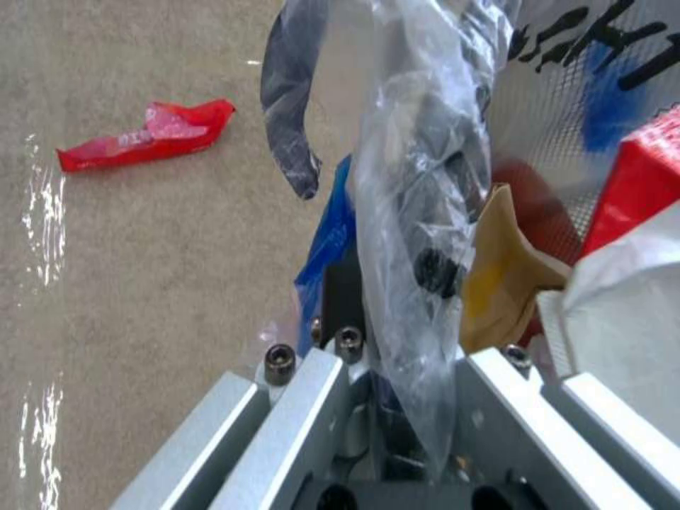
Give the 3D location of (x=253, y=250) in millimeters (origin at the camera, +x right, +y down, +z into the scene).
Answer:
(-128, -5, 516)

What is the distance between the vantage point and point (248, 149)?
1.871 feet

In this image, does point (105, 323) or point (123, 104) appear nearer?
point (105, 323)

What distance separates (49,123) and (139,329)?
0.263 m

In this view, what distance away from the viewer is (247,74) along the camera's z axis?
632mm

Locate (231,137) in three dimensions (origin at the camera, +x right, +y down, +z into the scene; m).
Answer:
(-0.177, -0.145, 0.567)

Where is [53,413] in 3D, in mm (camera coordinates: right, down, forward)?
(-311, 129, 373)

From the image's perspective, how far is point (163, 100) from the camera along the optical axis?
1.801 feet

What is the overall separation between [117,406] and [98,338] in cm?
6.6

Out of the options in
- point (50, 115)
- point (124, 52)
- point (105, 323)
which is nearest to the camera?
point (105, 323)

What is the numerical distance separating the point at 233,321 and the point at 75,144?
0.949 ft

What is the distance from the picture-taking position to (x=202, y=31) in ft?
2.069

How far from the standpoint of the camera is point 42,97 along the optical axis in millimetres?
487

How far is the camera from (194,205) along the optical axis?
505mm

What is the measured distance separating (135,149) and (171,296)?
0.169 meters

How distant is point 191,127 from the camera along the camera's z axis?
0.515 m

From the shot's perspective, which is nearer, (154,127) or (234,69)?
(154,127)

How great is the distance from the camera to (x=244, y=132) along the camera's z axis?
580 millimetres

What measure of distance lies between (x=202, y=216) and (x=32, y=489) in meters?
0.292

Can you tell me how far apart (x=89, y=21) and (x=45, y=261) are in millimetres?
329

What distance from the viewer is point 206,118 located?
0.527 meters

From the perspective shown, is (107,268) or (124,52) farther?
(124,52)

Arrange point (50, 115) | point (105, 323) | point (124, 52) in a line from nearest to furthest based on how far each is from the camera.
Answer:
point (105, 323), point (50, 115), point (124, 52)
